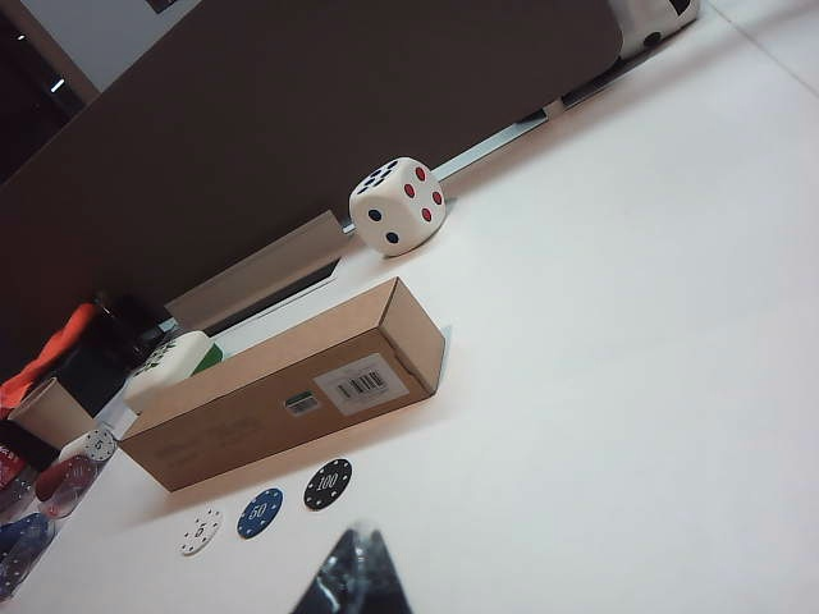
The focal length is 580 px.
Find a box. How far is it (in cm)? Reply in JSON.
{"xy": [360, 361], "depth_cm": 39.8}
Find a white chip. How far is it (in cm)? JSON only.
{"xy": [200, 534], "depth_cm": 44.1}
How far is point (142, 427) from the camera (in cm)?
49.7
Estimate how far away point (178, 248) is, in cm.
91.8
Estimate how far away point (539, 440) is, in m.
0.312
